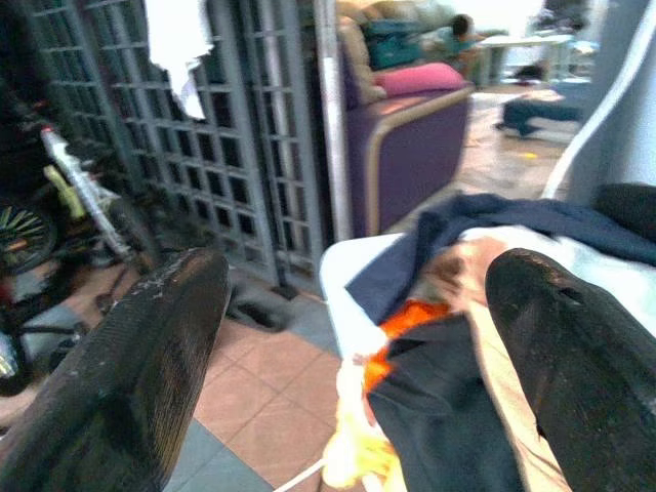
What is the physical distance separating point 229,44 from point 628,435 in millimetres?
1179

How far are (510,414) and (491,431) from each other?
0.057 ft

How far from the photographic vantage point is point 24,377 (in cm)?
111.0

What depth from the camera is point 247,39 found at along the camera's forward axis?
106.3 cm

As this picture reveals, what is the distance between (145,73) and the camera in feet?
4.437

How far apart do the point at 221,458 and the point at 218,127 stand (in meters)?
0.897

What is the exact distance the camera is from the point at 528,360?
0.086 meters

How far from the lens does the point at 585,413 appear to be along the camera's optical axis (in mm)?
69

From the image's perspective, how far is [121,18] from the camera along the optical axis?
128.9 centimetres

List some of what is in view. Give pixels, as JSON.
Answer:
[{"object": "purple sofa", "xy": [410, 133]}, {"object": "bicycle", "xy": [42, 236]}]

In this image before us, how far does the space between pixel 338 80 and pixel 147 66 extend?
2.135ft

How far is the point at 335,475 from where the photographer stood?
0.320m

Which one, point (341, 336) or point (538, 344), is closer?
point (538, 344)

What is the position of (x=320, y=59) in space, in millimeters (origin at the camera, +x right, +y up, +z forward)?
(-31, 480, 1099)

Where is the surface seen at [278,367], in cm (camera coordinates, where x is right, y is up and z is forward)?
(-14.5, -33.7, 113.0)

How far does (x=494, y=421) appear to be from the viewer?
0.771ft

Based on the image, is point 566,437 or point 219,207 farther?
point 219,207

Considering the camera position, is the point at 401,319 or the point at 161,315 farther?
the point at 401,319
